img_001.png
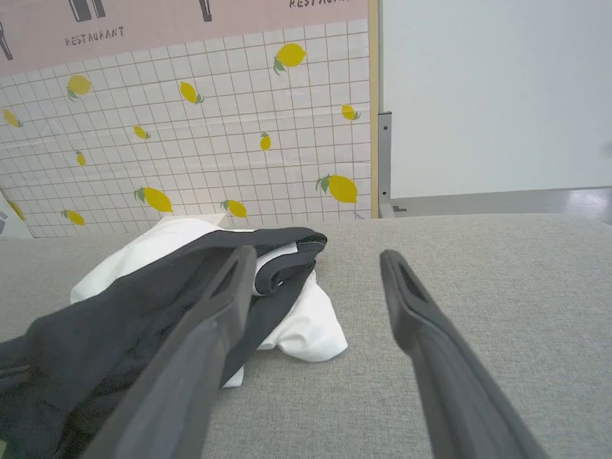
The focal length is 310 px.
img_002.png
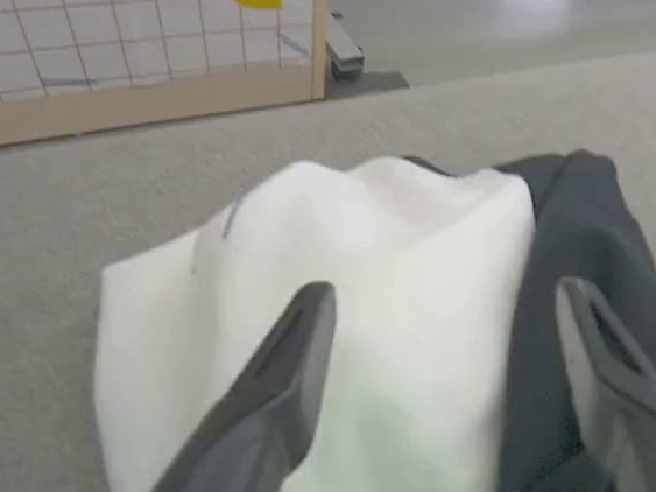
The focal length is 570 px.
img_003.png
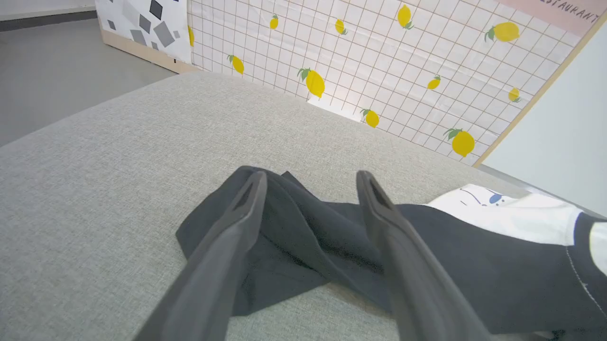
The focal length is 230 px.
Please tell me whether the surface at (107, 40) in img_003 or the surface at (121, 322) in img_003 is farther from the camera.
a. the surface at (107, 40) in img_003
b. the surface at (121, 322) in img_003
a
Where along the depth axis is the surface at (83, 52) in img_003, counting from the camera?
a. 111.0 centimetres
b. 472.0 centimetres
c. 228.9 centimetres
a
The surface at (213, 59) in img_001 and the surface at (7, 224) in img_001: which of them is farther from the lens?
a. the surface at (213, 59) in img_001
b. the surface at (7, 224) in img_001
b
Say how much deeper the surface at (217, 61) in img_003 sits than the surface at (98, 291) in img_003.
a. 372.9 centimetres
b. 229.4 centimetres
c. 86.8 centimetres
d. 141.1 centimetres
c
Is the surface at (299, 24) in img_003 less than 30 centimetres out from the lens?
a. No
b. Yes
a
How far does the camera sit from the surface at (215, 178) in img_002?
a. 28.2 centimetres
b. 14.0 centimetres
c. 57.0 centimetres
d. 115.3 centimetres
a
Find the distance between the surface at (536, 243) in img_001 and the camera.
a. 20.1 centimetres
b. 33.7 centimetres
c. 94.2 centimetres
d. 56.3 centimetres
b
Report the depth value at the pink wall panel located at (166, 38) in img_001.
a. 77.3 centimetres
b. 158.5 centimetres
a
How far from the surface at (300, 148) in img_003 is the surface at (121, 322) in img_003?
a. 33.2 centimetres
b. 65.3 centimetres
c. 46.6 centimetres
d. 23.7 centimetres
d
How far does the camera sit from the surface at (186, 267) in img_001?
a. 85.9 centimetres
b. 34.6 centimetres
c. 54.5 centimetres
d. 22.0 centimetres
d
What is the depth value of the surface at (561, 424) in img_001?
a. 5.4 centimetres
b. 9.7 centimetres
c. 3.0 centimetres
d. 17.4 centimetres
d
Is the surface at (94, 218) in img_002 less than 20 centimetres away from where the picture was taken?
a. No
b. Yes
a
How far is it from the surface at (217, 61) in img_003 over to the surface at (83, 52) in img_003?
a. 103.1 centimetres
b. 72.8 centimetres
b
